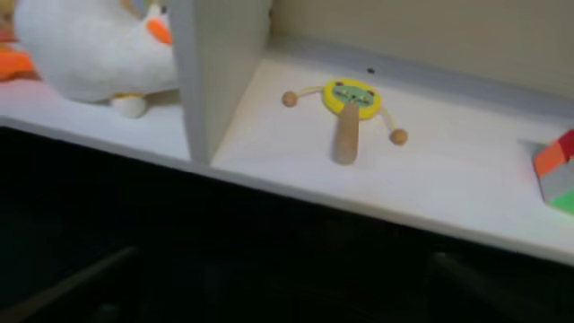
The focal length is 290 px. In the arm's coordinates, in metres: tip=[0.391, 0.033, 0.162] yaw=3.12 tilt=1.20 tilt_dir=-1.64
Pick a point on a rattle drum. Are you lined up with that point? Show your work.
Rattle drum: at (348, 113)
Going straight down, the gripper lands at: (270, 304)
Offset right in the picture: about 0.054 m
Offset up in the picture: about 0.143 m
Picture right, in the arm's axes = (cos(yaw), sin(yaw)) = (cos(3.12), sin(3.12)) = (-1.000, 0.022)
Picture up, in the arm's axes = (-sin(yaw), cos(yaw)) = (-0.022, -1.000)
Move = offset right * picture right + offset up * picture up = 0.054 * (-1.000, 0.022) + 0.143 * (-0.022, -1.000) = (-0.057, -0.142) m
Target = tip + move = (0.391, 0.033) + (-0.057, -0.142) = (0.334, -0.109) m
Distance to move = sqrt((-0.057)^2 + (-0.142)^2) = 0.153 m
Lined up (within 0.02 m)? 0.153 >= 0.02, so no
